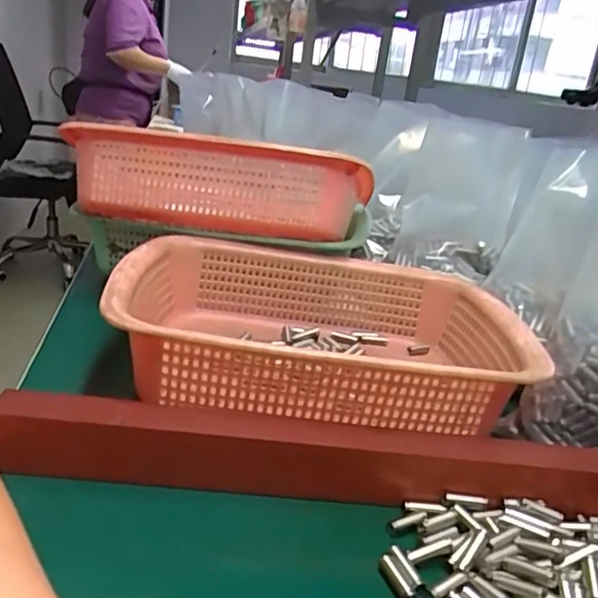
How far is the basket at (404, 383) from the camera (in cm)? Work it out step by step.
Edge pixels: (100, 314), (552, 360)
Real span: about 35.1 cm
Span in the image = sqrt((552 - 100)^2 + (360 - 314)^2) = 454 px
Focal length: about 580 px
Depth = focal length * real span / span in the image = 580 * 35.1 / 454 = 44.8 cm
